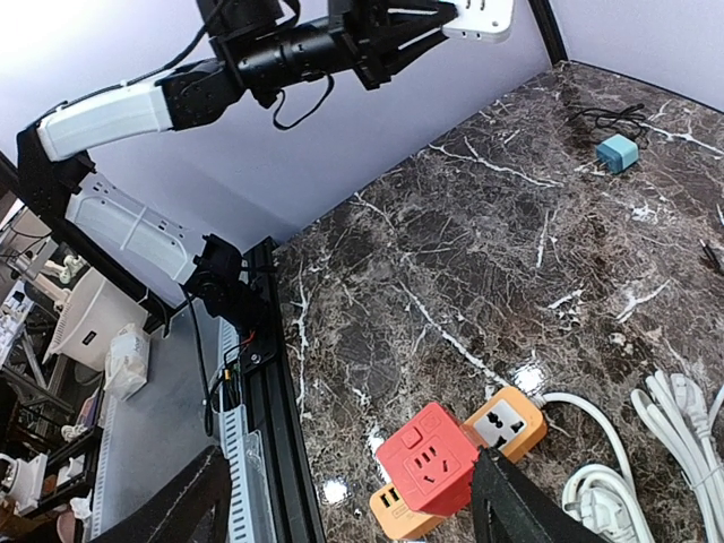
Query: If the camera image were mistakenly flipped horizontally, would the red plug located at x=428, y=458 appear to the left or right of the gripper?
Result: Left
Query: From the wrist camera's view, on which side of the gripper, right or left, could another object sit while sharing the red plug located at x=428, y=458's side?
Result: Right
